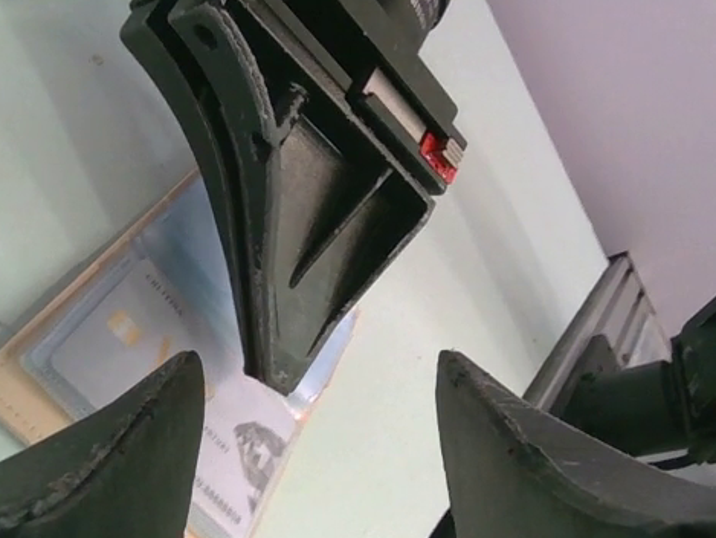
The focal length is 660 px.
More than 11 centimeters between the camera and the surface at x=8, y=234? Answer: Yes
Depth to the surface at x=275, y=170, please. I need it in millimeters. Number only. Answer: 188
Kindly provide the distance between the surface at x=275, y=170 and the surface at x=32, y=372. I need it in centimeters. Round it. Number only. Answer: 9
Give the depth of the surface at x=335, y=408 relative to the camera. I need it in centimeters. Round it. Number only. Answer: 29
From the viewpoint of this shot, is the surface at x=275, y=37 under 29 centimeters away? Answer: Yes
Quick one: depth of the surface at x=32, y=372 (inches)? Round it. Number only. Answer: 7
